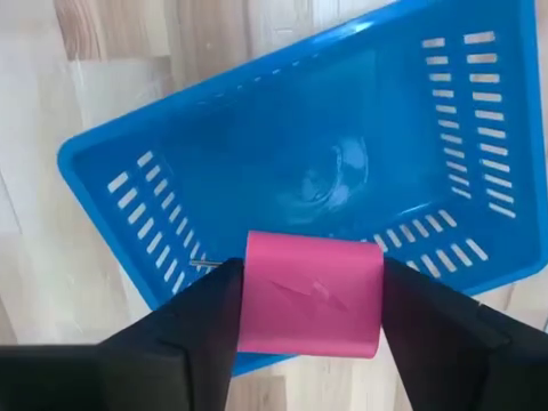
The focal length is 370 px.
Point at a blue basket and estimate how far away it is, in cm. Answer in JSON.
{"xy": [457, 240], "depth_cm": 17.0}
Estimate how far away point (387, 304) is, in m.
0.096
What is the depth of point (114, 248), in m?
0.129
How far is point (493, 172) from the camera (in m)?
0.149
